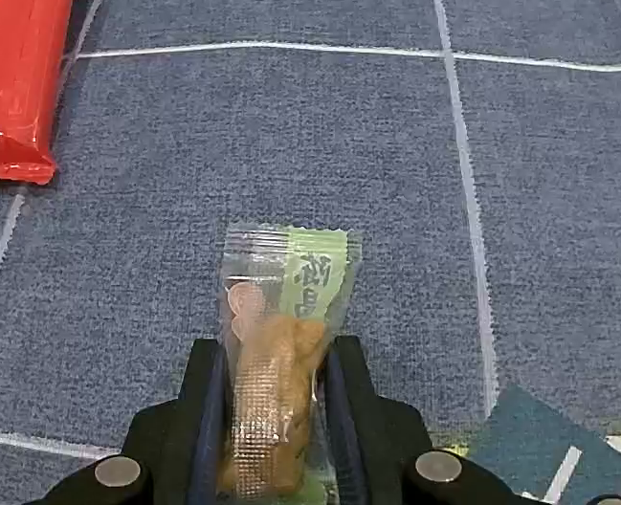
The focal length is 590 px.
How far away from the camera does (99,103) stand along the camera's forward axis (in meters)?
0.168

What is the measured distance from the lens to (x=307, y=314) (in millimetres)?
119

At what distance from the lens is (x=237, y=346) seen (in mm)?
113

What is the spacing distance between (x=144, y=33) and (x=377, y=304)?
12.0 centimetres

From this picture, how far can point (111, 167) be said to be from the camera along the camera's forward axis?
15.6 centimetres

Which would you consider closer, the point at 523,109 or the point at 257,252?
the point at 257,252

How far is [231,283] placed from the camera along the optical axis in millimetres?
125

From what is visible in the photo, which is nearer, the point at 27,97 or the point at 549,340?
the point at 549,340

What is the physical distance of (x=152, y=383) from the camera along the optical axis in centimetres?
12.8

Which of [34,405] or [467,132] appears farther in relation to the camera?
[467,132]

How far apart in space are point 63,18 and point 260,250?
4.20 inches

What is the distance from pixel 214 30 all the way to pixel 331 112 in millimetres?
53

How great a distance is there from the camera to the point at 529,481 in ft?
0.380

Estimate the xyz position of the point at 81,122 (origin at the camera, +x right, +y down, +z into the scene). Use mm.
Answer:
(-69, -38, 164)

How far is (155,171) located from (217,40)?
0.054 m

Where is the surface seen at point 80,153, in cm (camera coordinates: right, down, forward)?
(-6.6, -2.8, 15.9)

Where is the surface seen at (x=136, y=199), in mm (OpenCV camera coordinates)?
(-46, -14, 151)

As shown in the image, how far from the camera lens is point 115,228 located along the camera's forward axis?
147 millimetres

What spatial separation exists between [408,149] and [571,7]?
10.0 centimetres

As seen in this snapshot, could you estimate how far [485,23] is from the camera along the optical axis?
184mm

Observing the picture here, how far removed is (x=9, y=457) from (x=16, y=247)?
0.057 m
